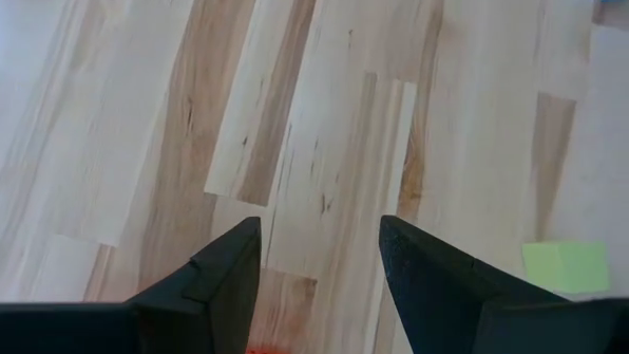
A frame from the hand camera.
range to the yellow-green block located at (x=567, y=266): 21 centimetres
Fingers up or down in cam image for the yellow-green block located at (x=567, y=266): down
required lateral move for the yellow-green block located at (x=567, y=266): right
